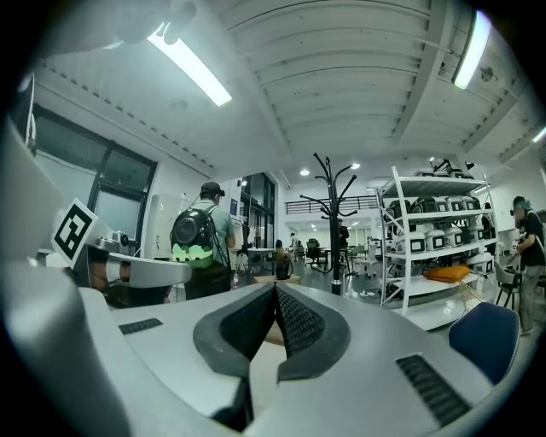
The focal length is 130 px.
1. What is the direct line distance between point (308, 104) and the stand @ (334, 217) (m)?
1.649m
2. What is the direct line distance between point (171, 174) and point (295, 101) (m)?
2.511m
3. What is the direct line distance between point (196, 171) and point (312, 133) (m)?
2.551m
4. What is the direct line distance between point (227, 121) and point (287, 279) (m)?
2.826m
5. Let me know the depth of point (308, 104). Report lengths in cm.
135.1cm
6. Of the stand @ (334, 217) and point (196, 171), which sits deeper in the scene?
point (196, 171)
